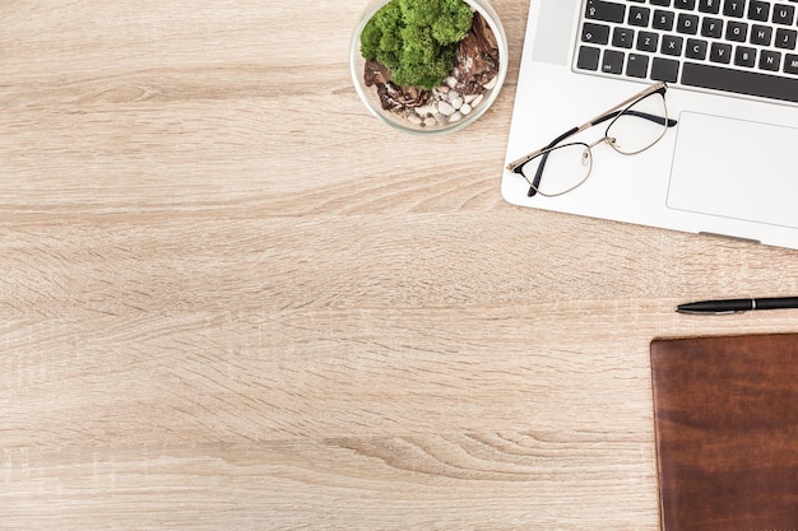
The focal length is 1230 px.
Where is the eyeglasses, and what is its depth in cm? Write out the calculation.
Pixel: (579, 155)
Edges: (527, 181), (666, 106)
Span in the image = √((666 − 527)² + (181 − 106)²) = 158 px
Actual span ≈ 11.9 cm
Depth = focal length × actual span / span in the image = 1230 × 11.9 / 158 = 92.6 cm
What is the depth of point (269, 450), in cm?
94.9
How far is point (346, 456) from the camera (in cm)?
94.6
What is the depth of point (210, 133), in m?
0.948
